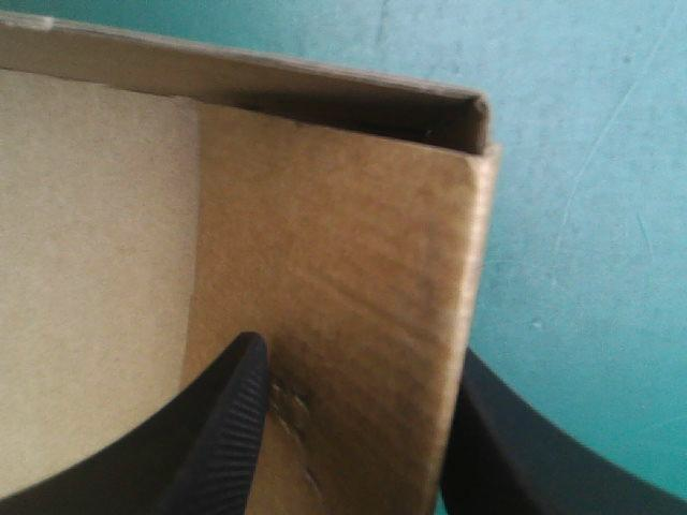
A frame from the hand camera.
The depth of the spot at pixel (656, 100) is 17.4 cm.
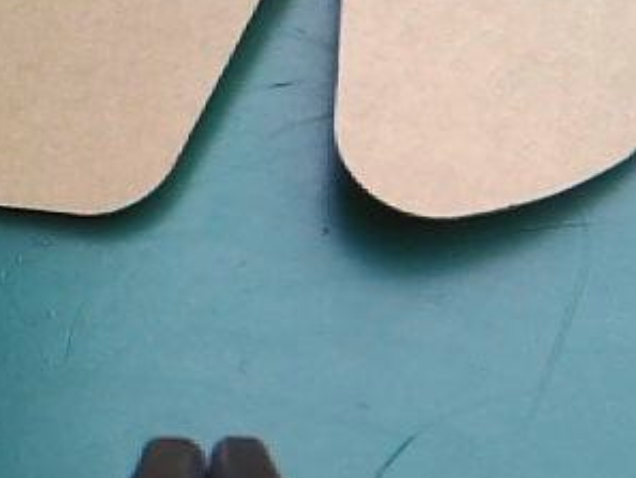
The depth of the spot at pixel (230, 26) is 24.2 cm.
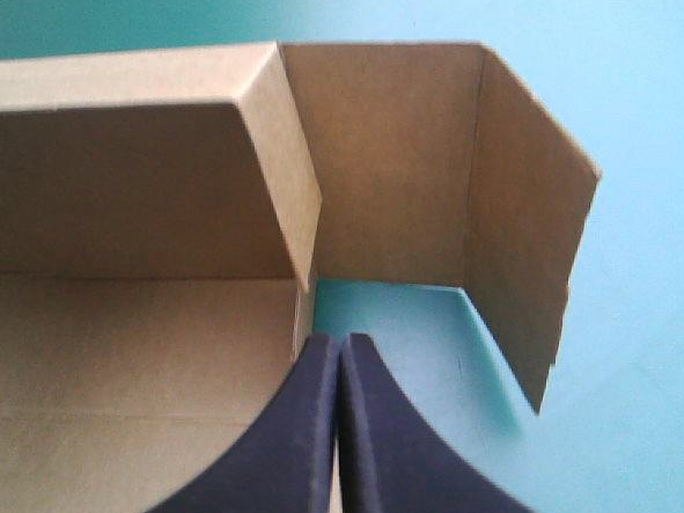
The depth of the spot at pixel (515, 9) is 54.3 cm.
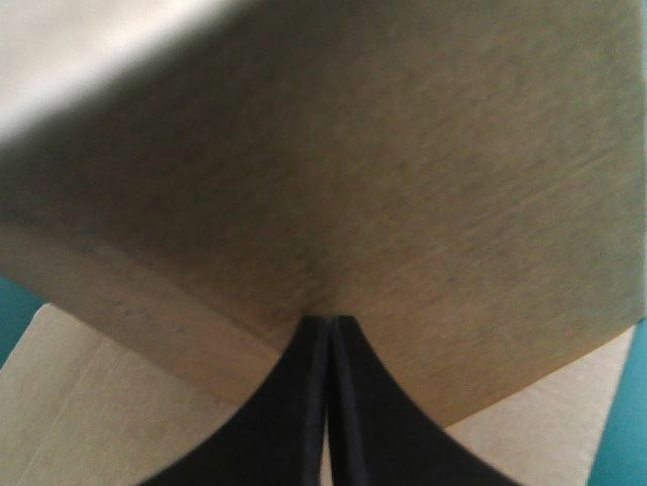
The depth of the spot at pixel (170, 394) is 28.9 cm.
